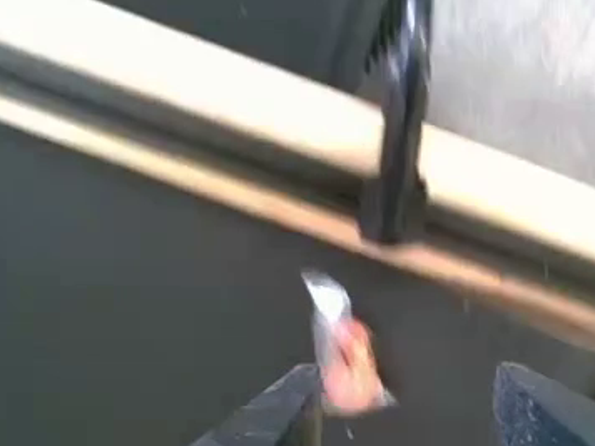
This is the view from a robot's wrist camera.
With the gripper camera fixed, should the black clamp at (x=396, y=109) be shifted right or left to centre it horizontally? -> left
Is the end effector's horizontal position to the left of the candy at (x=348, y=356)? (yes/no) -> no
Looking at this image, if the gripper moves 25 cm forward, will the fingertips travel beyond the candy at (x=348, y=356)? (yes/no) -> yes
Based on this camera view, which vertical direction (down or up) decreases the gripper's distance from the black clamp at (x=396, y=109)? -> up
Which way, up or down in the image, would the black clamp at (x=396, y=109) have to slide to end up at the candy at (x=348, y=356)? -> down
